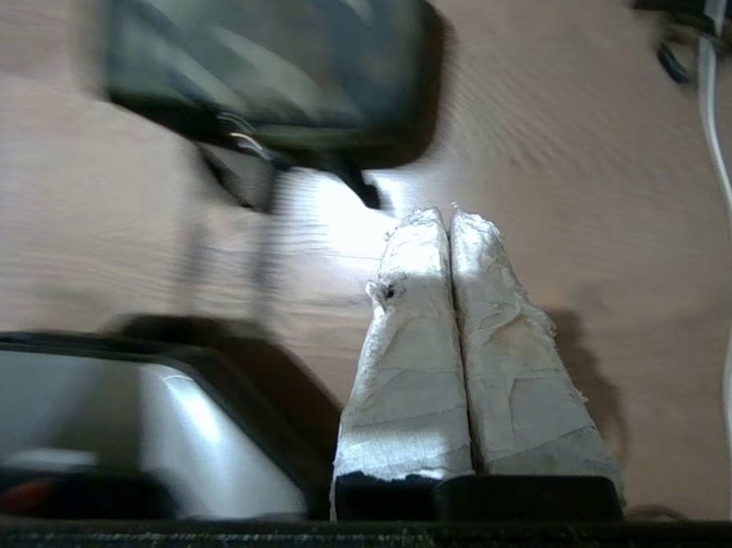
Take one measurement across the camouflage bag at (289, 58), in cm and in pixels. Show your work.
Real size ≈ 30.0 cm
Edge pixels: (106, 58), (421, 58)
Size in the image = 421 - 106 = 315 px
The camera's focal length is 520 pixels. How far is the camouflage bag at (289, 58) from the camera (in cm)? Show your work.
Depth = focal length * real size / size in the image = 520 * 30.0 / 315 = 49.5 cm
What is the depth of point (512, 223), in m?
0.655
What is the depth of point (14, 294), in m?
0.687
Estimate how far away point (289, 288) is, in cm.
66.8
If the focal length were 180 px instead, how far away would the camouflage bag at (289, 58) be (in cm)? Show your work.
Depth = focal length * real size / size in the image = 180 * 30.0 / 315 = 17.1 cm
